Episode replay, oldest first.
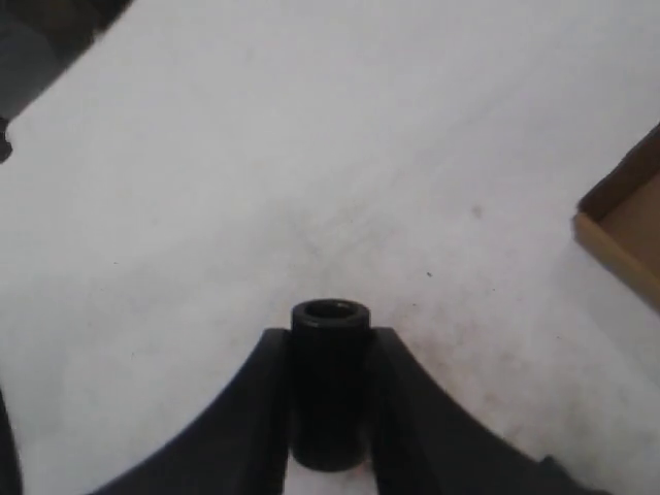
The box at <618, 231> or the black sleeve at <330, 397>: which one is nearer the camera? the black sleeve
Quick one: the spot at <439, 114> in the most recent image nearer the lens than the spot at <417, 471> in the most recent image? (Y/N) N
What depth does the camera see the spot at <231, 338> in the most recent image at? 407mm
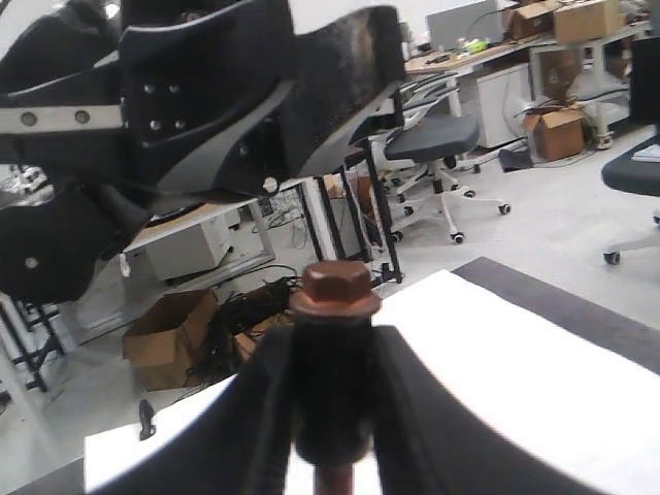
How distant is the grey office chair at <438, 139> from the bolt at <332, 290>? 2463mm
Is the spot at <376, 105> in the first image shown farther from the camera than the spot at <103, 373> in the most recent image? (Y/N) N
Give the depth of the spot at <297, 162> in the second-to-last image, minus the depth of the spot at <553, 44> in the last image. -2581mm
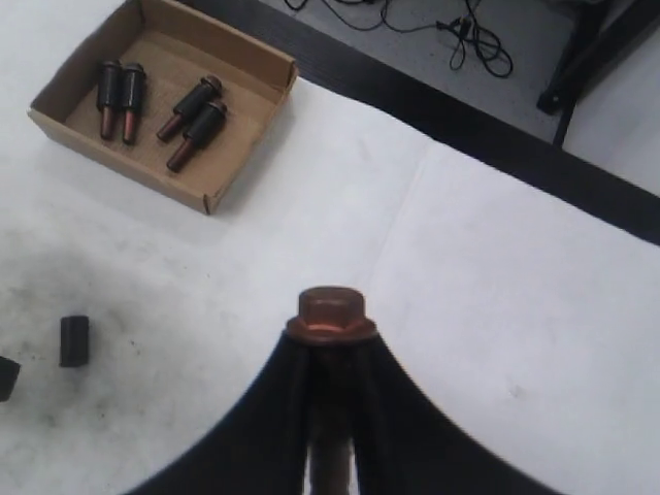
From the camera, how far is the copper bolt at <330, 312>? 110mm
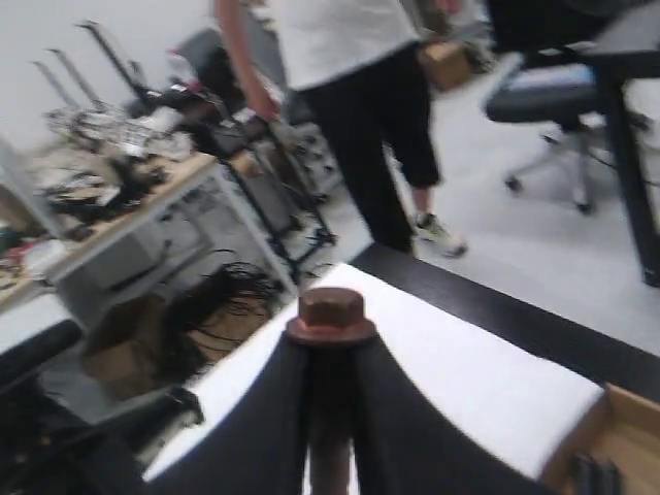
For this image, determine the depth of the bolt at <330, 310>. 110mm
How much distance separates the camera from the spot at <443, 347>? 690mm
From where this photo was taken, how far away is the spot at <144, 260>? 2945mm
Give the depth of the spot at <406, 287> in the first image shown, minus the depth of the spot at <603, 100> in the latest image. -850mm
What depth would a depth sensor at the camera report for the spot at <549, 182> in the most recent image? 2084mm
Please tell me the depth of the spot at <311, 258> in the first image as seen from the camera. 413mm
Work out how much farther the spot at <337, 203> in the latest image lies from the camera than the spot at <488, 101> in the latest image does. 833mm
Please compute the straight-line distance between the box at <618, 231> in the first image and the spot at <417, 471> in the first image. 322mm
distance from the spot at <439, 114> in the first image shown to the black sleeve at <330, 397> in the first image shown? 357mm
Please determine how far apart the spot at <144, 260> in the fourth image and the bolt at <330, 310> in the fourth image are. 3040mm
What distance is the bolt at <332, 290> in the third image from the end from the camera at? 105mm
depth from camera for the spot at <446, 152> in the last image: 2657mm
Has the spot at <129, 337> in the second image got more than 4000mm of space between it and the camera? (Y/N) N
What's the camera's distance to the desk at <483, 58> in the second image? 3177mm
